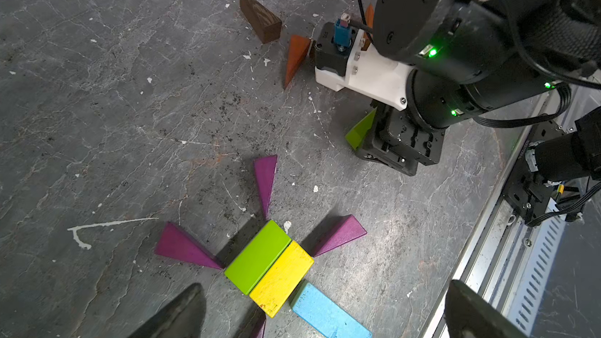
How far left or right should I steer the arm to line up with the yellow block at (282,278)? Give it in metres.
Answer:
Roughly 0.040 metres left for the yellow block at (282,278).
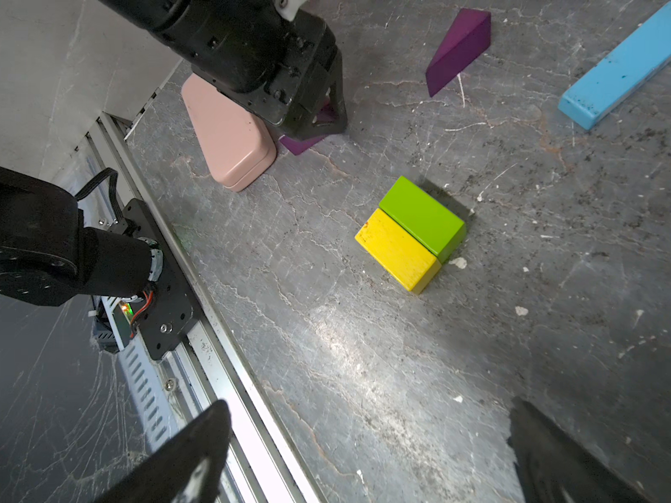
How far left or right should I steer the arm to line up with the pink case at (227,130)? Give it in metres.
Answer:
Roughly 0.158 metres left for the pink case at (227,130).
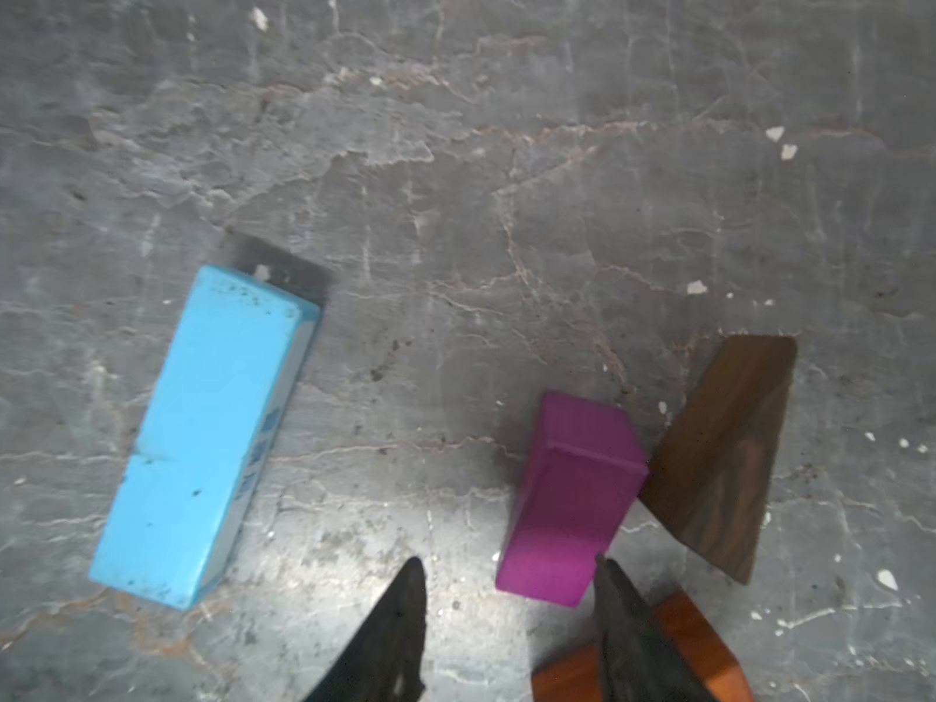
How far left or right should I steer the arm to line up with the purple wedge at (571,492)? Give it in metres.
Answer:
Roughly 0.014 metres right for the purple wedge at (571,492).
